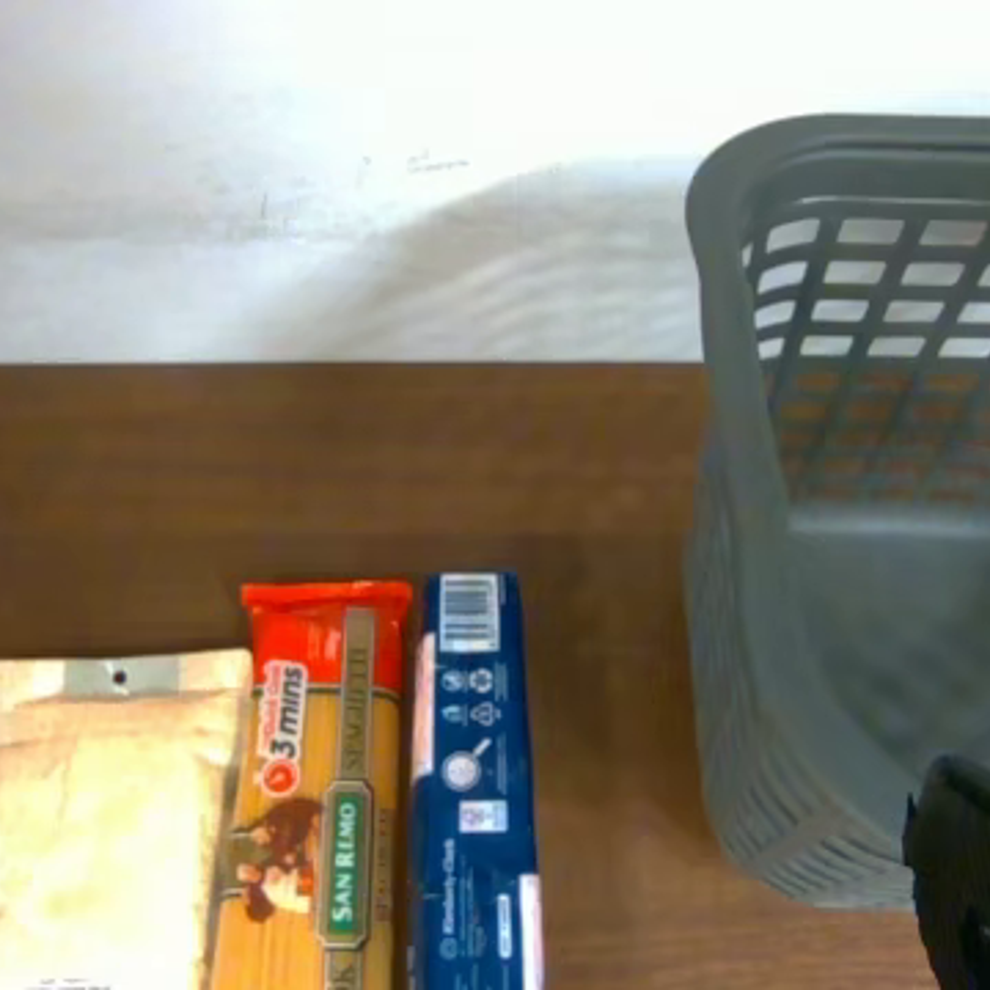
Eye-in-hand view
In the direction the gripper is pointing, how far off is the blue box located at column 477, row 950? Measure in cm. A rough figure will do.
approx. 19 centimetres
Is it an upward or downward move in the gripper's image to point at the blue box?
down
